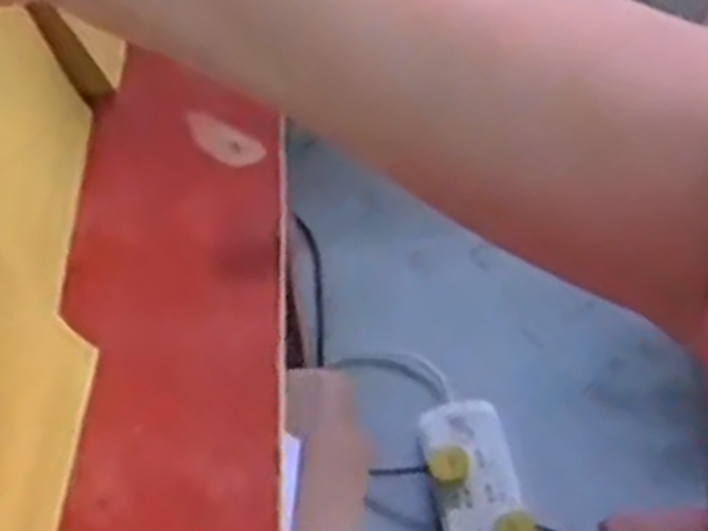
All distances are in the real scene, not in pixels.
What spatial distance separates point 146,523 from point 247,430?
0.06 meters

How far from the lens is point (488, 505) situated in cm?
138.6

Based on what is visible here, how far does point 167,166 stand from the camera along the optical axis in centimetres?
59.0

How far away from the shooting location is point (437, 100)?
13.40 inches

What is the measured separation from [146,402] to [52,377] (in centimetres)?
4.9

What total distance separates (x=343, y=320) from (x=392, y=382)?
99 mm

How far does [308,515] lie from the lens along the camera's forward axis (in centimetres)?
86.1

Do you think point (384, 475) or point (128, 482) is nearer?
point (128, 482)

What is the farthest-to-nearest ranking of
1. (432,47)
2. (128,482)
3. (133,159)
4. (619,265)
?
(133,159)
(128,482)
(619,265)
(432,47)

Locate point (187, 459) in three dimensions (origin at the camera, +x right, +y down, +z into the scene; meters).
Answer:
(-0.074, 0.087, 0.536)

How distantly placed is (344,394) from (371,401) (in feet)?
1.62

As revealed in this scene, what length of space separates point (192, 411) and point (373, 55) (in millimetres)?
252

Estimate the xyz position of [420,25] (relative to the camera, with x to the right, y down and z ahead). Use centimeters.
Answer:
(1.9, -6.6, 33.6)

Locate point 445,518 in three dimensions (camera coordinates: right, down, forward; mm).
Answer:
(107, 295, 1385)

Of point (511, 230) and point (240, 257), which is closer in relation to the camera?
point (511, 230)

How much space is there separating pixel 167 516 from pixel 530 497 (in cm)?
92.5

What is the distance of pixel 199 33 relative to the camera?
0.35m

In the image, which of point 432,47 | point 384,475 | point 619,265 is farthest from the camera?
point 384,475

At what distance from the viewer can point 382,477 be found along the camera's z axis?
1389 mm

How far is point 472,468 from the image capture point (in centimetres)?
139.9

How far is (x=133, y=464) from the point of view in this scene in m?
0.54

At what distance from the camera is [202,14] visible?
0.34 meters
